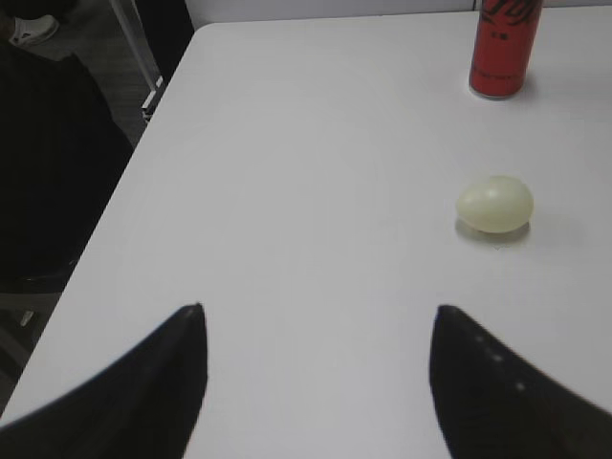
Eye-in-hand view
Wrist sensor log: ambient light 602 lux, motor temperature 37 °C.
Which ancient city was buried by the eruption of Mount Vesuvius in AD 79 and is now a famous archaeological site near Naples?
The city was Pompeii.
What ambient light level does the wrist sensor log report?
The log reports an ambient light level of 602 lux.
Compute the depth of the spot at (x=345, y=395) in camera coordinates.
Approx. 32.2 cm
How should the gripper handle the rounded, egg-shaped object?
It should close slowly around the object's sides with light force, as the object may be fragile and could roll.
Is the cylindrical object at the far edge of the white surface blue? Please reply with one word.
No
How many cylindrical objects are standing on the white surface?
There is one cylindrical object standing on the white surface.
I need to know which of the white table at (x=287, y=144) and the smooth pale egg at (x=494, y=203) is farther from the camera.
The white table
